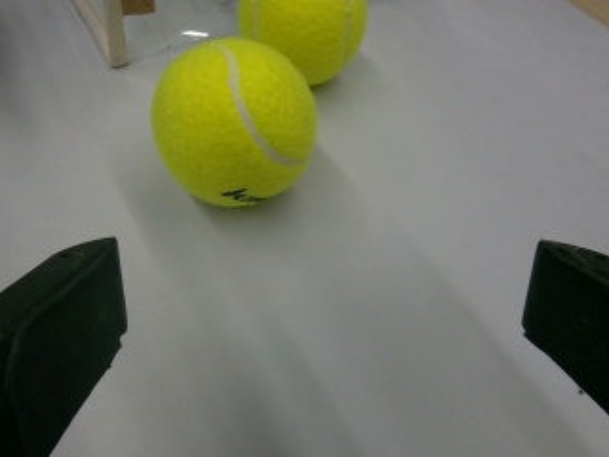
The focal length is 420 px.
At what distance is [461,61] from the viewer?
0.271m

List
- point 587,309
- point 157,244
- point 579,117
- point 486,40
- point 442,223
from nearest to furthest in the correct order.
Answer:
point 587,309, point 157,244, point 442,223, point 579,117, point 486,40

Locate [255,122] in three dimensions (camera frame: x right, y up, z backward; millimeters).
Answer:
(-17, 36, -141)

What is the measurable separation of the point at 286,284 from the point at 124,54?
160 mm

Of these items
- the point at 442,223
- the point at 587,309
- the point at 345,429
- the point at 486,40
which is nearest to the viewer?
the point at 587,309

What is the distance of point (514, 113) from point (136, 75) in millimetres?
221

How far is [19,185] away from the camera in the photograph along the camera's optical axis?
7.13 inches

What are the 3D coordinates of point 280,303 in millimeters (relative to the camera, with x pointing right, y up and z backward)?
(-10, -30, -168)

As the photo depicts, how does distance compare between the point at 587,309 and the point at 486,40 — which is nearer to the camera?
the point at 587,309

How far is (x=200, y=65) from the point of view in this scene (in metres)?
0.142

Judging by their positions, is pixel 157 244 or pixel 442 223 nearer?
pixel 157 244

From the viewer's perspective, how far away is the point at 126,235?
175mm

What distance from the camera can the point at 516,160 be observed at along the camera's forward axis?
228 mm

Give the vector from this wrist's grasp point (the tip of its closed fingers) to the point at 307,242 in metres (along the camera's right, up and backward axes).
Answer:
(-0.003, 0.000, -0.072)

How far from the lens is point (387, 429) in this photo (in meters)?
0.148

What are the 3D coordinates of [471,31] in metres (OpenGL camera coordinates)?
(0.116, 0.138, -0.292)

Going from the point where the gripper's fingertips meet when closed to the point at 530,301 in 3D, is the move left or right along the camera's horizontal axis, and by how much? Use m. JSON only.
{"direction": "right", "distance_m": 0.044}

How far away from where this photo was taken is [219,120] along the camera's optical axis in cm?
13.9

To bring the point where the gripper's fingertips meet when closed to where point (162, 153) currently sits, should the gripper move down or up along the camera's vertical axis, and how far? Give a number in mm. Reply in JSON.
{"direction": "up", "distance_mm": 35}

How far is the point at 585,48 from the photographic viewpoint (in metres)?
0.297

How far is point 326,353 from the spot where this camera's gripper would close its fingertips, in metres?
0.063

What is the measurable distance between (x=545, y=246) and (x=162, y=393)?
0.418 ft

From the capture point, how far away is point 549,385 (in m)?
0.164

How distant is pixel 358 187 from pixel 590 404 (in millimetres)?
128

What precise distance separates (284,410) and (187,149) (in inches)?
3.88

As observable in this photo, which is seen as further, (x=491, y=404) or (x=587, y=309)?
(x=491, y=404)

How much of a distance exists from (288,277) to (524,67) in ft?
0.727
